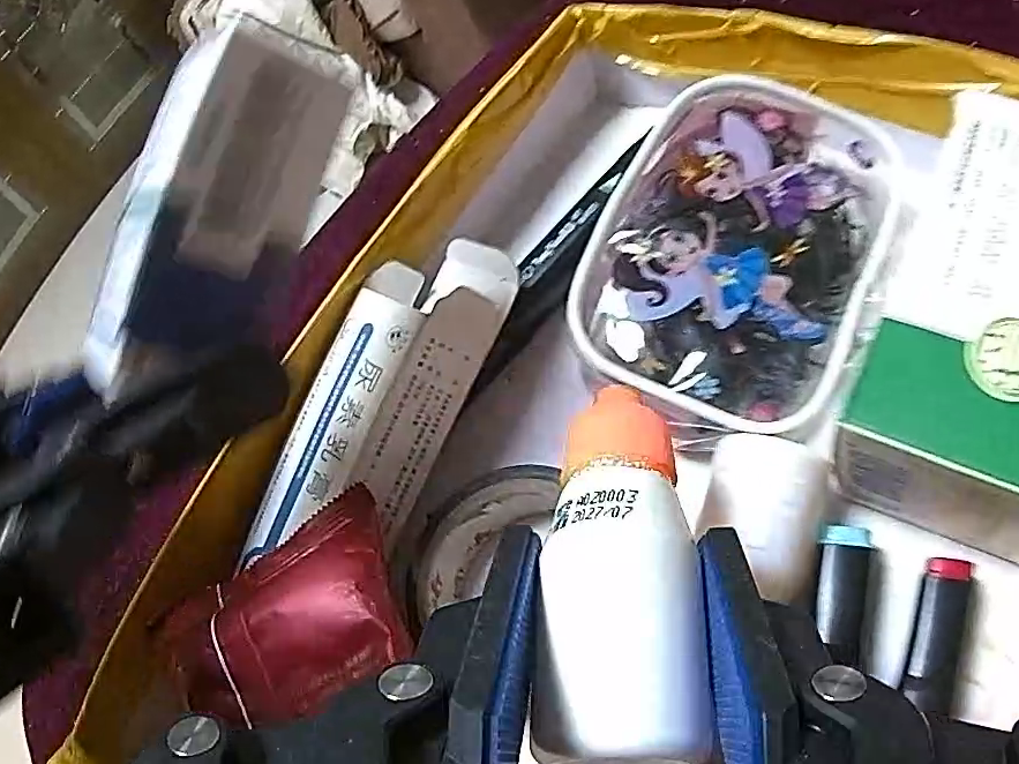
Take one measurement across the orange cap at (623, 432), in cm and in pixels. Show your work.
Physical size ≈ 1.9 cm
Endpoints: (568, 431), (670, 434)
Apparent size = √((670 − 568)² + (434 − 431)²) = 102 px
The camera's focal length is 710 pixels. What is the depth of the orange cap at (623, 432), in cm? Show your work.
Distance from the camera = focal length × physical size ÷ apparent size = 710 × 1.9 ÷ 102 = 13.2 cm
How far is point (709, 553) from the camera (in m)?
0.111
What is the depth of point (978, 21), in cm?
22.5
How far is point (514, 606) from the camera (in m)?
0.097
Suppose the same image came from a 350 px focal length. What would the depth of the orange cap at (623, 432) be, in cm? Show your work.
Distance from the camera = focal length × physical size ÷ apparent size = 350 × 1.9 ÷ 102 = 6.5 cm
